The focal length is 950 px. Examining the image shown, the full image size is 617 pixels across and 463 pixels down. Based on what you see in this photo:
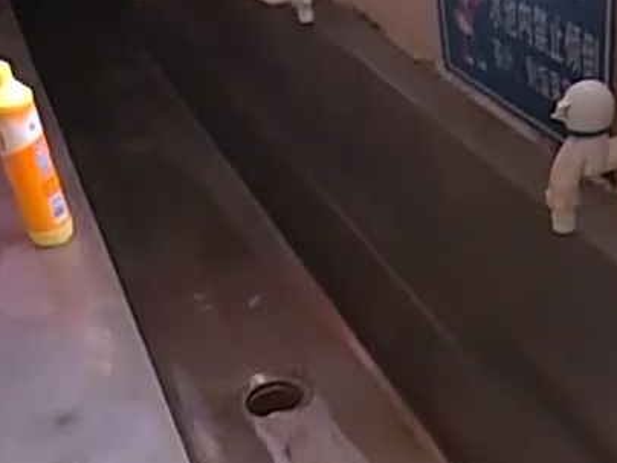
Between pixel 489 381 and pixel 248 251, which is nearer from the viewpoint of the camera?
pixel 489 381

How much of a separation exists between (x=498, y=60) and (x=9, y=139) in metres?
0.623

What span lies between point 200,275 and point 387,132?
2.449 ft

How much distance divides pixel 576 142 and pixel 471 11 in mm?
347

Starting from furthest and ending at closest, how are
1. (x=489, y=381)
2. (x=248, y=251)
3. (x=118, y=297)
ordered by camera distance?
(x=248, y=251), (x=118, y=297), (x=489, y=381)

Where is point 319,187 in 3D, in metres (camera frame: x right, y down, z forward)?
(0.023, -0.068, 1.485)

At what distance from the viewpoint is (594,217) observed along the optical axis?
0.779 meters

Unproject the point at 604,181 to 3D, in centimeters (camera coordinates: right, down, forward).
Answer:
(24.6, -4.2, 76.5)

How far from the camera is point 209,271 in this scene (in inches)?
73.58

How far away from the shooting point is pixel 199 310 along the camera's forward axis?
1.534m

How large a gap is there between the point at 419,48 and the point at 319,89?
0.334 m

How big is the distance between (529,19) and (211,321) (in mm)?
879

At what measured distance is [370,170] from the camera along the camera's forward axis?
1321 mm

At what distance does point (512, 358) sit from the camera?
1101 mm

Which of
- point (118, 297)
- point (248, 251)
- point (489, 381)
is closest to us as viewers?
point (489, 381)

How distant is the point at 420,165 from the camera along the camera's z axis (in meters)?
1.176

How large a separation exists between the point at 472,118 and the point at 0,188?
1.093m

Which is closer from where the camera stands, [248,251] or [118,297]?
[118,297]

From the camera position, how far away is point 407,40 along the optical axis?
3.563 ft

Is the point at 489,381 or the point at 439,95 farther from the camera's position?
the point at 489,381

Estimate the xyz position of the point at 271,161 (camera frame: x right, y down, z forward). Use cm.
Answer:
(-5.9, -12.2, 168.8)

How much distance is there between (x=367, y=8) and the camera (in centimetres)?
110.6

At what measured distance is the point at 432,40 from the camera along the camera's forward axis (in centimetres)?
105.0
